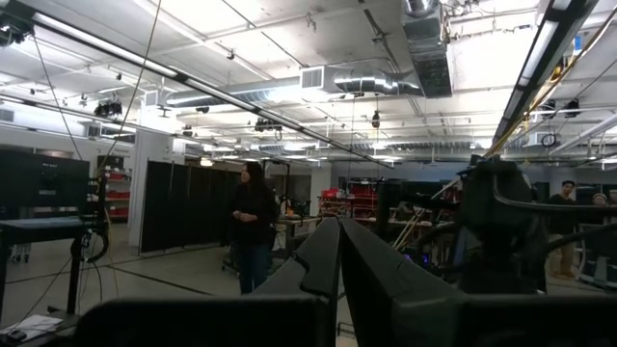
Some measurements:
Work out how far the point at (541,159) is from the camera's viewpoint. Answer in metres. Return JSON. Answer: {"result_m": 5.04}
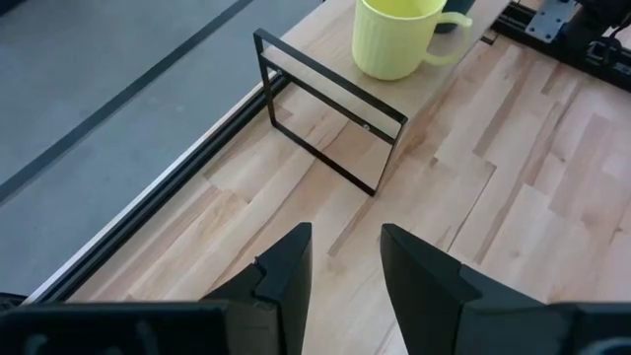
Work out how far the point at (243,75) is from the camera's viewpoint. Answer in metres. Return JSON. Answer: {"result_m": 1.66}
